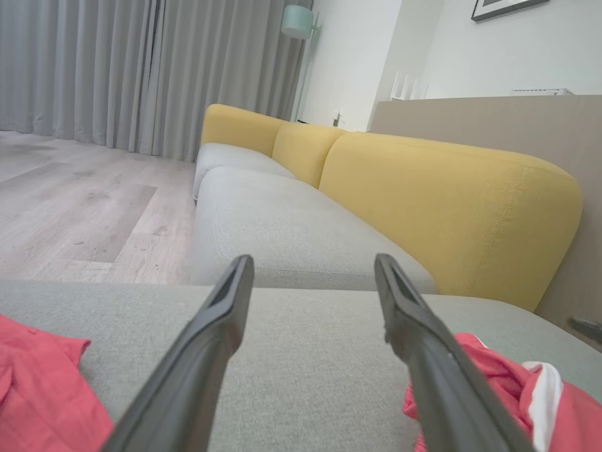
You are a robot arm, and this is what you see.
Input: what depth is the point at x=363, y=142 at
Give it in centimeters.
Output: 135.8 cm.
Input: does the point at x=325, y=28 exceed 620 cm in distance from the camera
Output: No.
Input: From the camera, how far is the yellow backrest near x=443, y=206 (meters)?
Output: 0.830 m.
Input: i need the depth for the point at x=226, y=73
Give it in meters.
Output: 3.290 m.
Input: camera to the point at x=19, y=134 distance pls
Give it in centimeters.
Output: 279.6 cm.
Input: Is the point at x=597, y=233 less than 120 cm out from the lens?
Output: Yes.
